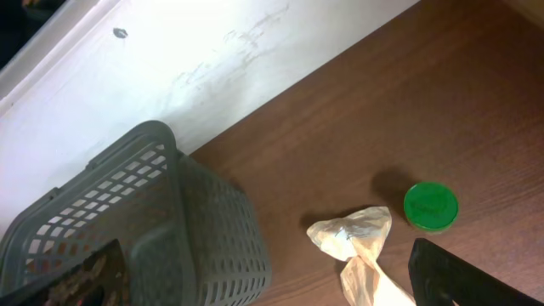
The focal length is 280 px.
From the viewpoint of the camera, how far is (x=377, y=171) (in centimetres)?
50.3

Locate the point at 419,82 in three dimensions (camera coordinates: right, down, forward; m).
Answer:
(0.286, -0.133, 0.522)

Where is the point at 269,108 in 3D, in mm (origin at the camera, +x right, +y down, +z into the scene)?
(-1, -106, 673)

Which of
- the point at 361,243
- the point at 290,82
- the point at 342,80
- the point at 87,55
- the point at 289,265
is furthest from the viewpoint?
the point at 290,82

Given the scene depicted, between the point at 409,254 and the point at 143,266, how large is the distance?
1.872 ft

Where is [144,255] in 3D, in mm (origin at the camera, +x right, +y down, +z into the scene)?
(-301, 249, 658)

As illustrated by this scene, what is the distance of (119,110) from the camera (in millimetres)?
555

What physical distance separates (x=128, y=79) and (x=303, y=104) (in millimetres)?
360

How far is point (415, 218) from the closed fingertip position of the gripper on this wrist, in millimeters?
351

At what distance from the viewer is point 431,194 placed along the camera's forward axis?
378mm

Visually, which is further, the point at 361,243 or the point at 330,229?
the point at 330,229

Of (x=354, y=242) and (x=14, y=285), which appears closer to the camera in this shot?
(x=354, y=242)

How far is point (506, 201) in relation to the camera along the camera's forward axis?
0.401 meters

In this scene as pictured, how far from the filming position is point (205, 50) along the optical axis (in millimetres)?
509

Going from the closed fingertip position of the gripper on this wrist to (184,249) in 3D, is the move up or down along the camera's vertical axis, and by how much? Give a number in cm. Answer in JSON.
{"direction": "down", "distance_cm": 7.1}

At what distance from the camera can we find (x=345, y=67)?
23.98 inches

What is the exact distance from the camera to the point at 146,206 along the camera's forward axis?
0.590 meters

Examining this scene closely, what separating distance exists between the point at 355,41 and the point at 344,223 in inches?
16.02

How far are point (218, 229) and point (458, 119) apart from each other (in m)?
0.437

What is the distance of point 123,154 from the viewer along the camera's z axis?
433 millimetres

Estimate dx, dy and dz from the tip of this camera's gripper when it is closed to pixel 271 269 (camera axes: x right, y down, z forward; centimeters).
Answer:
(0.4, 19.2, 43.8)

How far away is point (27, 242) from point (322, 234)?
548 millimetres

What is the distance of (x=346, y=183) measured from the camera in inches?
20.59

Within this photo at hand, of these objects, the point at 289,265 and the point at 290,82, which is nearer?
the point at 289,265

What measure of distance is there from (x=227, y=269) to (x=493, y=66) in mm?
546

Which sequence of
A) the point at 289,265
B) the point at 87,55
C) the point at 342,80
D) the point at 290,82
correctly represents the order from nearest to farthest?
the point at 87,55 < the point at 289,265 < the point at 342,80 < the point at 290,82

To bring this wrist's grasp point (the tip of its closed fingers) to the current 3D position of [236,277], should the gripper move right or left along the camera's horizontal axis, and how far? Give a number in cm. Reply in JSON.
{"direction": "left", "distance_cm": 4.5}
